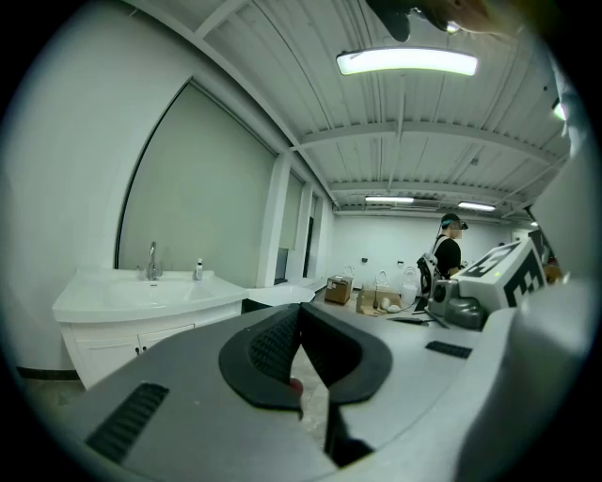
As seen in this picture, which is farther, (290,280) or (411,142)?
(290,280)

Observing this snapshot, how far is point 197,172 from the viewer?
1000 millimetres

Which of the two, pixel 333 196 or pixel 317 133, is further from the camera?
pixel 333 196

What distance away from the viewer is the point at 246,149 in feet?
4.765

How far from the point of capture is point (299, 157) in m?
2.241

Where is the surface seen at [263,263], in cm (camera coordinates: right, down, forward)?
(-44.8, 30.3, 177.9)

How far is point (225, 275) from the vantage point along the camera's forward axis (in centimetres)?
135.9

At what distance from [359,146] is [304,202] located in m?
1.396

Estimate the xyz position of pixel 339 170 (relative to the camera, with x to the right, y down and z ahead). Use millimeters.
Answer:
(831, -1421, 2714)

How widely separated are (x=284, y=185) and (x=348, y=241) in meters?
3.003

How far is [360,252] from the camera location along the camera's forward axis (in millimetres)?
4094

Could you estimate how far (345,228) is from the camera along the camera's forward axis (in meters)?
4.349

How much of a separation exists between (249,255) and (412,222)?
14.855 feet

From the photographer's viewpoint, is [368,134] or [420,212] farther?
[420,212]

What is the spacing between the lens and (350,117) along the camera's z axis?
4.664 feet

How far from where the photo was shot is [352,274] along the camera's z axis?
156.81 inches

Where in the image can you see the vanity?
[142, 302]

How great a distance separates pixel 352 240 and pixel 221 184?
12.724 ft
